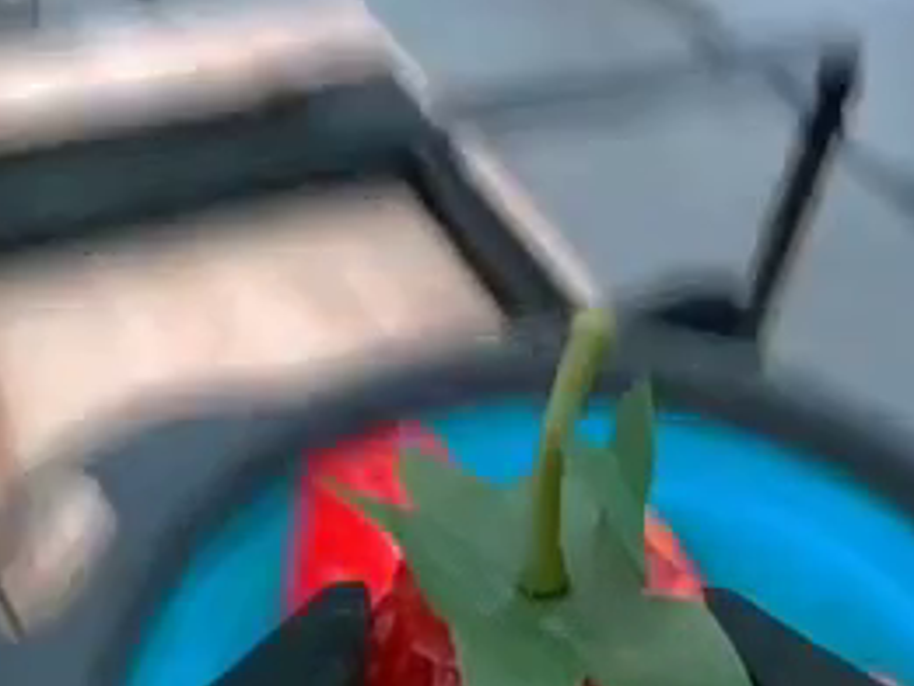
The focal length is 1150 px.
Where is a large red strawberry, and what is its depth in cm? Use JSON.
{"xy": [555, 677], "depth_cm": 8.3}
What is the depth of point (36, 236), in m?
0.463
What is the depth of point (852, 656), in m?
0.244
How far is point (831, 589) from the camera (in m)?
0.248
